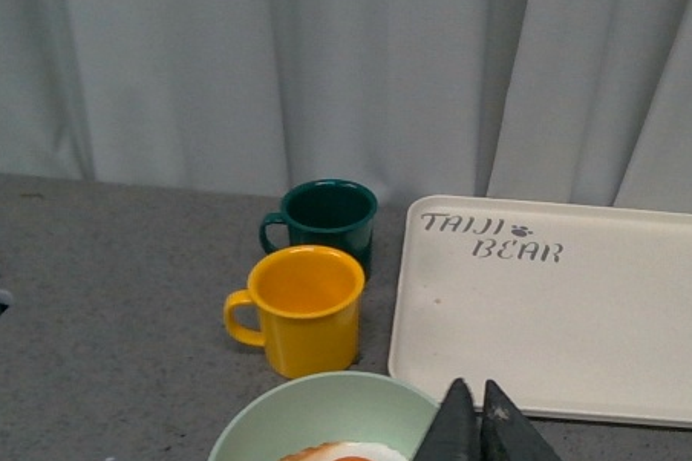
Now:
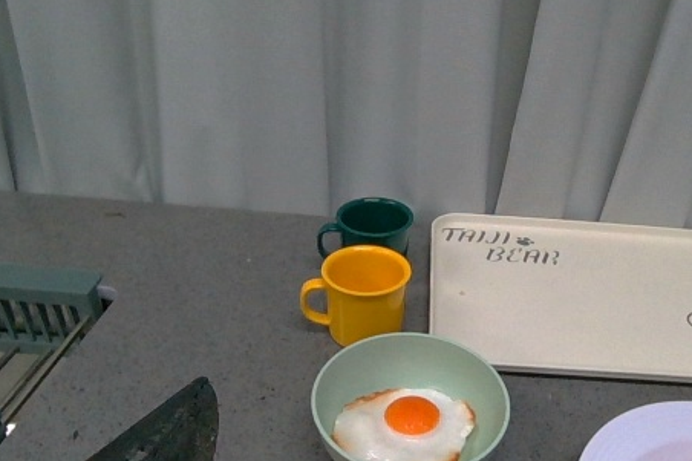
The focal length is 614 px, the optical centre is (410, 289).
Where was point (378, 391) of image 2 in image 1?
[312, 446]
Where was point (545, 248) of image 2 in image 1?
[546, 241]
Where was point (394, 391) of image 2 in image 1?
[332, 446]
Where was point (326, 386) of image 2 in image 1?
[232, 451]
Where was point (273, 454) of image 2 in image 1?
out of view
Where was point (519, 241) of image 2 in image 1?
[515, 230]
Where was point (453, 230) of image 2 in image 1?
[435, 216]
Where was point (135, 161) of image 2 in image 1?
[57, 131]
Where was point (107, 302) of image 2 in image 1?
[3, 308]
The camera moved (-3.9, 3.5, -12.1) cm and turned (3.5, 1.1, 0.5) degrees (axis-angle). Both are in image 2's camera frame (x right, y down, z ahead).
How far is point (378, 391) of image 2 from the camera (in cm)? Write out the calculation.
In image 1: (312, 446)
Lens distortion: small
Corrected for the turn = (312, 446) rotated by (-3.5, -1.1, -0.5) degrees = (300, 488)
Shift in y = 488 - 391 = 97 px
Pixels from centre = 488 - 289 = 199 px
Depth = (focal length * move down - pixels from centre * move ahead) / shift = (614 * 3.5 - 199 * (-12.1)) / 97 = (2149 - (-2407.9)) / 97 = 4556.9 / 97 = 47.0 cm
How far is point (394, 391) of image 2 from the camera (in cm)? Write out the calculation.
In image 1: (332, 446)
Lens distortion: small
Corrected for the turn = (332, 446) rotated by (-3.5, -1.1, -0.5) degrees = (320, 488)
Shift in y = 488 - 391 = 97 px
Pixels from centre = 488 - 289 = 199 px
Depth = (focal length * move down - pixels from centre * move ahead) / shift = (614 * 3.5 - 199 * (-12.1)) / 97 = (2149 - (-2407.9)) / 97 = 4556.9 / 97 = 47.0 cm
